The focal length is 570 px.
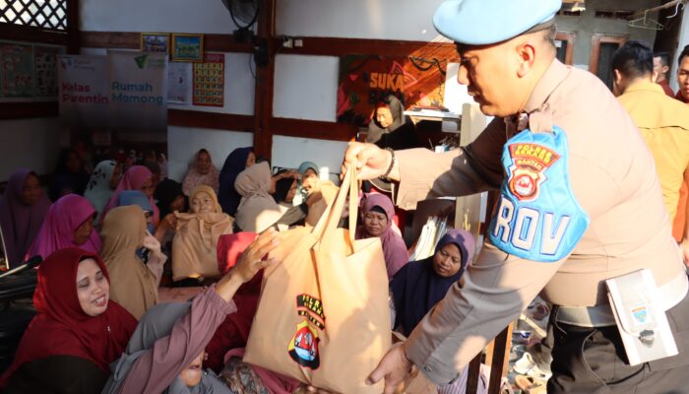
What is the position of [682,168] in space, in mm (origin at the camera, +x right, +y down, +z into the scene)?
(1680, -139, 2820)

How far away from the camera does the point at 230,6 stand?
7.10 m

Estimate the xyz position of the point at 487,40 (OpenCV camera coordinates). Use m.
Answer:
(0.33, -0.36, 1.30)

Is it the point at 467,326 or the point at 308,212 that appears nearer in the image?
the point at 467,326

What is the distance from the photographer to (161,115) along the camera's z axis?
7504 mm

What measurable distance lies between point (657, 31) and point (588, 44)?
41.7 inches

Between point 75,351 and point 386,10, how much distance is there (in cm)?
549

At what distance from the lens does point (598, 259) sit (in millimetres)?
1393

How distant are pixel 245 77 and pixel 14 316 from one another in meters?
5.56

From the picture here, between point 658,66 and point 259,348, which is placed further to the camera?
point 658,66

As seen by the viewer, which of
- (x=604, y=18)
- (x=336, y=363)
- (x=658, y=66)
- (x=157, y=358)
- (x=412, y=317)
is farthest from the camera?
(x=604, y=18)

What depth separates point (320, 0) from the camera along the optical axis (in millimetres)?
6977

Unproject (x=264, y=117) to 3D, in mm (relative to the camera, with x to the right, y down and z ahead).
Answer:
(-1064, -1051, 7531)

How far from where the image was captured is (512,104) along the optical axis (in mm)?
1412

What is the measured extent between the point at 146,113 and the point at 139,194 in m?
2.87

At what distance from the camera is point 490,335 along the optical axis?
1.36 m

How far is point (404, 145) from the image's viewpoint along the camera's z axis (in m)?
6.06

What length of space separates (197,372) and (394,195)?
1071mm

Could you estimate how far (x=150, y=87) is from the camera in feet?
24.5

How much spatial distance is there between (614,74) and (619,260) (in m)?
2.02

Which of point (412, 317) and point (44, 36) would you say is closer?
point (412, 317)

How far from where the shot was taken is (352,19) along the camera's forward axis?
687 centimetres

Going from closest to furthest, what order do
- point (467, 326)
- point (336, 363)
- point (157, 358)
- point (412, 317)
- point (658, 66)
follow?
point (467, 326), point (336, 363), point (157, 358), point (412, 317), point (658, 66)
